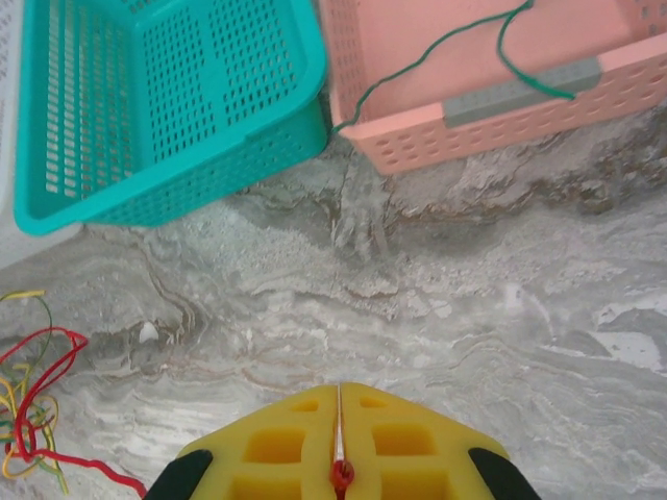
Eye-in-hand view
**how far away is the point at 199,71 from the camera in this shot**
approx. 16.9 in

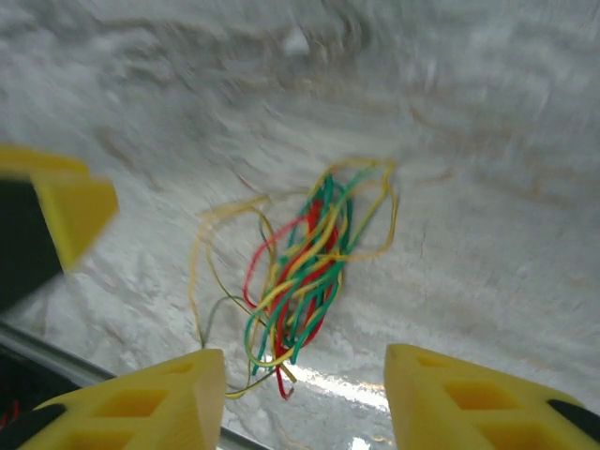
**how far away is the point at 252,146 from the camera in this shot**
approx. 11.1 in

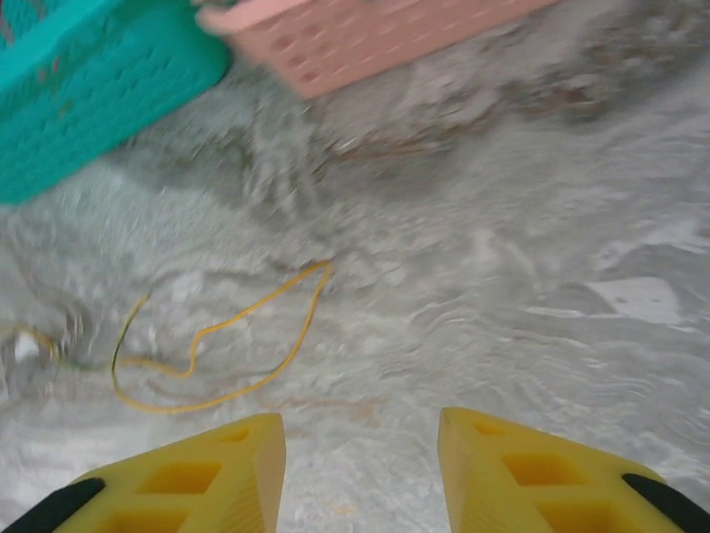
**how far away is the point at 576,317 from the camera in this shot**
approx. 7.6 in

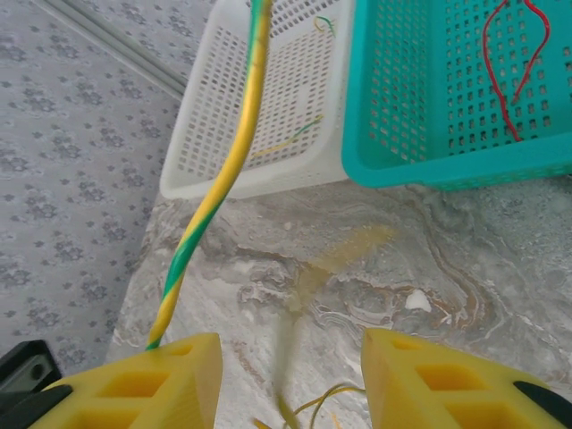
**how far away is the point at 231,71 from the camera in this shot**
approx. 20.9 in

